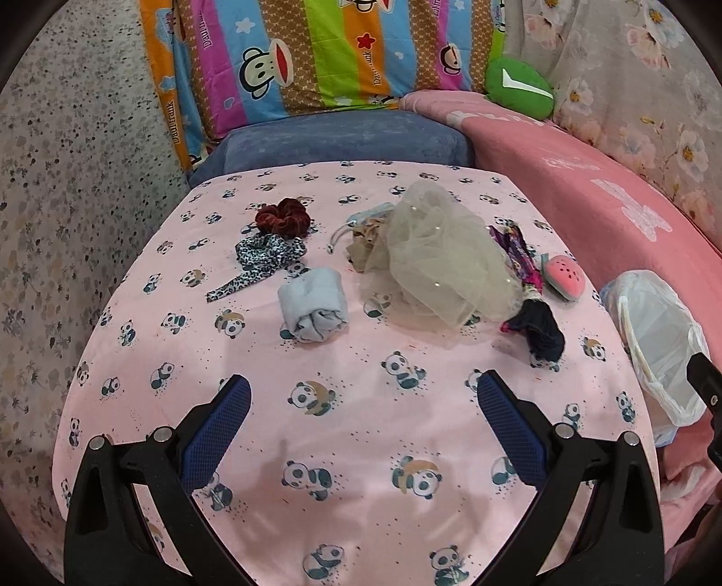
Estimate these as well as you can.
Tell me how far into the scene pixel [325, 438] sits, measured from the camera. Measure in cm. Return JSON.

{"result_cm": 18.3}

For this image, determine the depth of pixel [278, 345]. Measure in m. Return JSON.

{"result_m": 0.239}

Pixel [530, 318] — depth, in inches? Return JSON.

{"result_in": 8.2}

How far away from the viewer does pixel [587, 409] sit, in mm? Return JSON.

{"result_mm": 179}

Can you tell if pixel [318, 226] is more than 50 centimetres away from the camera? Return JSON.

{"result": false}

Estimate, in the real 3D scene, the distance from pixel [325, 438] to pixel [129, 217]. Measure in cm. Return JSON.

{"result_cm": 66.3}

